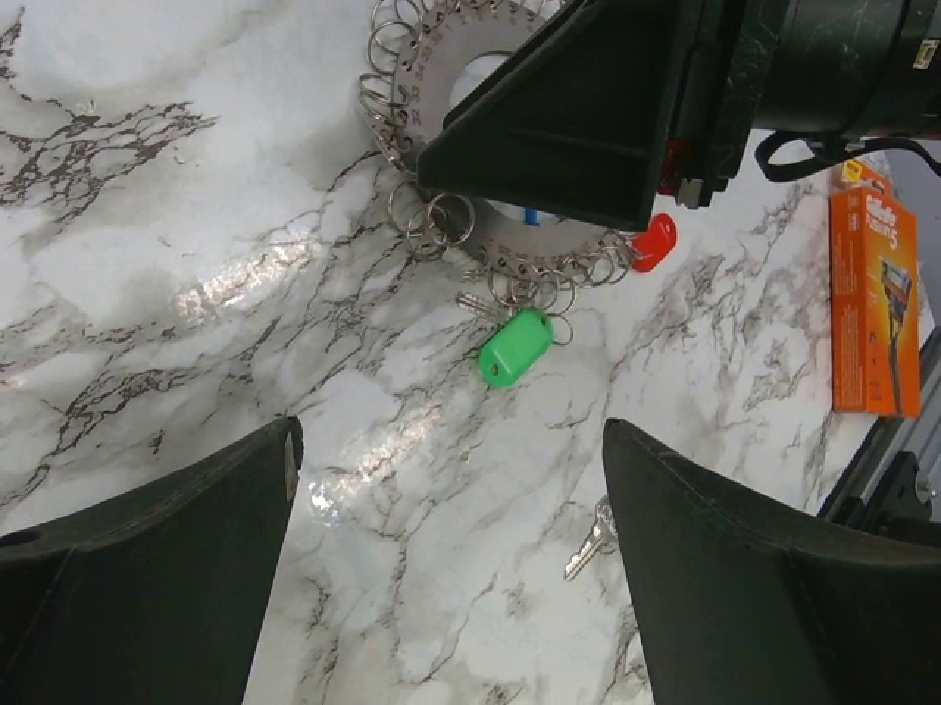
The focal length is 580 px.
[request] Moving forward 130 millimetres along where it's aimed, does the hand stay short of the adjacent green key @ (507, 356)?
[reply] no
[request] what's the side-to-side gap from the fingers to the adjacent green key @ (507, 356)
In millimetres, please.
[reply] Estimate: 22 millimetres right.
